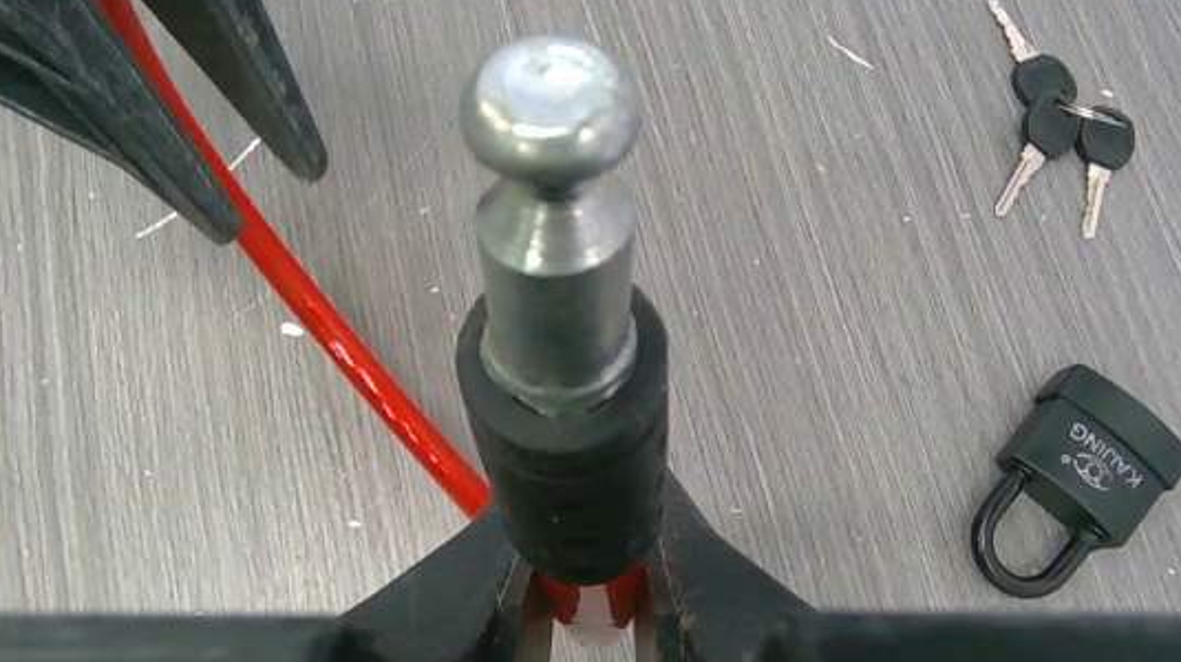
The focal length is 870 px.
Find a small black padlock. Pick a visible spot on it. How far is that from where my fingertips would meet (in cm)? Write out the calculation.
Where the fingertips would meet: at (593, 478), depth ≈ 14.9 cm
Small black padlock: at (1091, 453), depth ≈ 32.4 cm
Forward = object depth - fingertip depth = 32.4 - 14.9 = 17.5 cm
Right of the fingertips ≈ 18.5 cm
Down from the fingertips ≈ 1.2 cm
Total distance = sqrt(forward^2 + right^2 + down^2) = sqrt(17.5^2 + 18.5^2 + 1.2^2) = 25.5 cm
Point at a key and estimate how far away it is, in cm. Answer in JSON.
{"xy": [1047, 131], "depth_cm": 37.9}
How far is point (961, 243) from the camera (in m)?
0.371
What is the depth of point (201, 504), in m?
0.315
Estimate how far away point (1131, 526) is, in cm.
32.2
